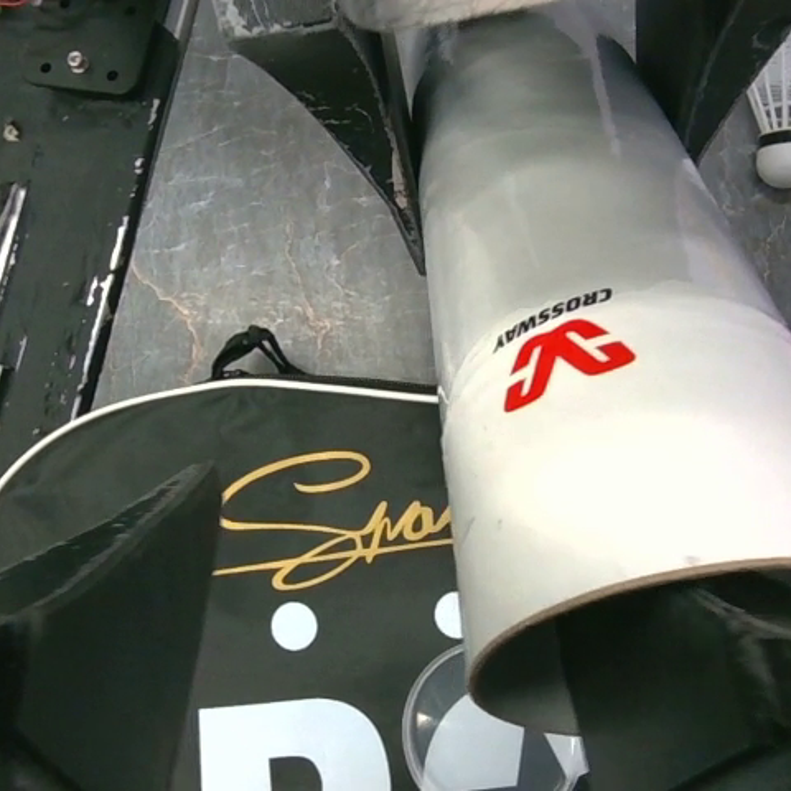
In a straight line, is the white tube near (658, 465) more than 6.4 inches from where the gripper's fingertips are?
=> No
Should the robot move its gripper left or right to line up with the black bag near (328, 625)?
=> Left
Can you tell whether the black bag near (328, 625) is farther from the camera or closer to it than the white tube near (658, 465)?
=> Farther
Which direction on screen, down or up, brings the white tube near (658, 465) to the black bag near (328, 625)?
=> Down
